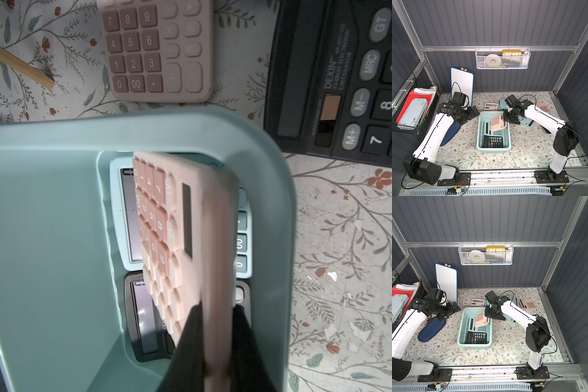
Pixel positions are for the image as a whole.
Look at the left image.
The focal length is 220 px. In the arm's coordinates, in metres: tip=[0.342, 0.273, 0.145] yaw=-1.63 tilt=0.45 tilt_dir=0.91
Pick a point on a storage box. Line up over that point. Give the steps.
Storage box: pixel (119, 125)
Going straight down, the gripper lands at: (272, 218)
Gap right in the image ≈ -0.036 m
Gap up in the image ≈ 0.075 m
Image right, in the arm's axes = (cos(yaw), sin(yaw)) = (cos(-1.63), sin(-1.63)) = (-0.059, -0.998)
Image up, in the arm's axes = (-sin(yaw), cos(yaw)) = (0.998, -0.059)
Move = gap right · image right + gap up · image up = -0.036 · (-0.059, -0.998) + 0.075 · (0.998, -0.059) = (0.077, 0.032) m
Goal = tip + move = (0.342, 0.273) + (0.077, 0.032) = (0.419, 0.305) m
Length of the move = √(0.077² + 0.032²) = 0.083 m
Already lined up (within 0.02 m)? 0.083 ≥ 0.02, so no
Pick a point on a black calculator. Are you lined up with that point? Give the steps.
Black calculator: pixel (374, 101)
Going straight down, the gripper lands at: (272, 218)
Gap right in the image ≈ 0.068 m
Gap up in the image ≈ 0.094 m
Image right, in the arm's axes = (cos(yaw), sin(yaw)) = (cos(-1.63), sin(-1.63)) = (-0.059, -0.998)
Image up, in the arm's axes = (-sin(yaw), cos(yaw)) = (0.998, -0.059)
Move = gap right · image right + gap up · image up = 0.068 · (-0.059, -0.998) + 0.094 · (0.998, -0.059) = (0.090, -0.073) m
Goal = tip + move = (0.342, 0.273) + (0.090, -0.073) = (0.432, 0.200) m
Length of the move = √(0.090² + (-0.073)²) = 0.116 m
Lined up (within 0.02 m)? 0.116 ≥ 0.02, so no
